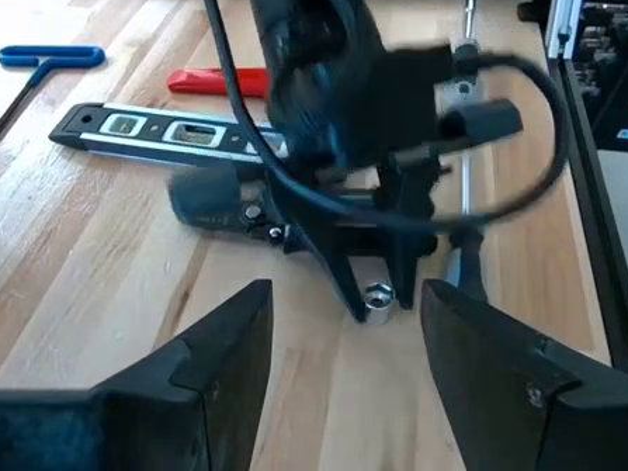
### How far does the blue T-handle hex key at (x=42, y=56) sit from the gripper fingertips?
About 44.5 cm.

